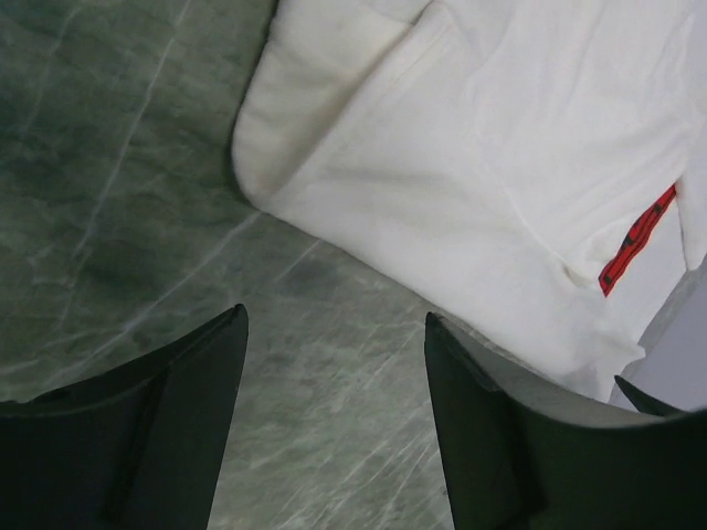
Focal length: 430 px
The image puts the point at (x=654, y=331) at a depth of 66.4 cm.
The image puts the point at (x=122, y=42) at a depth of 11.4 cm.
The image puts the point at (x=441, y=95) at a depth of 18.4 cm.
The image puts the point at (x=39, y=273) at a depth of 12.7 cm.
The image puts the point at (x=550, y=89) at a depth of 22.8 cm.
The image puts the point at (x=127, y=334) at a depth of 15.2 cm.
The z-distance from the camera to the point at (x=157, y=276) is 14.9 cm.
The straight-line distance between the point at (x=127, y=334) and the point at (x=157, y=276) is 2.4 cm.
